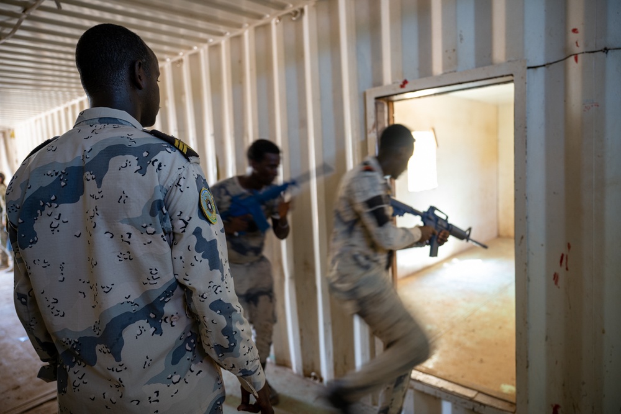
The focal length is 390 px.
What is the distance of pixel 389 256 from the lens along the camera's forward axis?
8.43 feet

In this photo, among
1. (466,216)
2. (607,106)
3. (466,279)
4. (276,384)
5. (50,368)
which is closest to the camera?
(50,368)

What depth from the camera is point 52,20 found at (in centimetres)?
318

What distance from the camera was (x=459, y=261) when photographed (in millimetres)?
7016

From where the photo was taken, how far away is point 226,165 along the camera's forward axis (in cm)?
394

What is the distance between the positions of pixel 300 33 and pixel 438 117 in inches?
175

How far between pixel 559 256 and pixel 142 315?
82.9 inches

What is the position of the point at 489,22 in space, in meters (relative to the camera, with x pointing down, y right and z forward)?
(-1.04, 1.01, 2.20)

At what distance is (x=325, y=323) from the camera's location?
326 cm

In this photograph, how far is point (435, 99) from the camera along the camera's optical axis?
6840 millimetres

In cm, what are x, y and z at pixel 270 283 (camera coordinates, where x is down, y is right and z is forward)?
(58, -31, 297)

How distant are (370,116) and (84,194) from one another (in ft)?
6.71

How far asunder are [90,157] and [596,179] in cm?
224

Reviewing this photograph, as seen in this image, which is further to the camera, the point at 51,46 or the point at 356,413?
the point at 51,46

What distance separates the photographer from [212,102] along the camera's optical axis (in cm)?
395

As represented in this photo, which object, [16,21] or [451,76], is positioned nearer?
[451,76]

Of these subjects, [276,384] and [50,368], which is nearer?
[50,368]

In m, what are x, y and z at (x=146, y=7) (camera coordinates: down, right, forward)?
(-1.54, -1.27, 3.02)

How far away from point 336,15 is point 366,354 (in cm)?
259

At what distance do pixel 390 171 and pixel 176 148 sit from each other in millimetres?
1563

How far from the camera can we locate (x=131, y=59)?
1.22m

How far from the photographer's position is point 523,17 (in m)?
2.08

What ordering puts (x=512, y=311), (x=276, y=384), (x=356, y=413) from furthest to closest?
(x=512, y=311), (x=276, y=384), (x=356, y=413)
